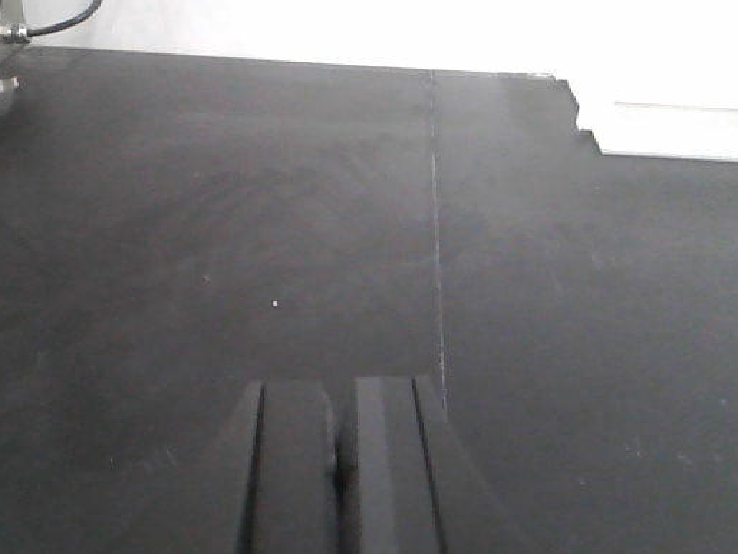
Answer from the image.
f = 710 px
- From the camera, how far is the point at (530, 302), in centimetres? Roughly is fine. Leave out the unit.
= 41
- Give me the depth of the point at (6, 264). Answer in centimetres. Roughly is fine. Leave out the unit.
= 41
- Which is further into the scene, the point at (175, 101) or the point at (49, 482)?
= point at (175, 101)
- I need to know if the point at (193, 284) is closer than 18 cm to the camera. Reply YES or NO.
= NO.
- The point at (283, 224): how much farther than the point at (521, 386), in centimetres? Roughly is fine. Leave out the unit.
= 12
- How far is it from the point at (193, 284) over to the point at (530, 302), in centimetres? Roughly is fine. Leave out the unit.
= 19
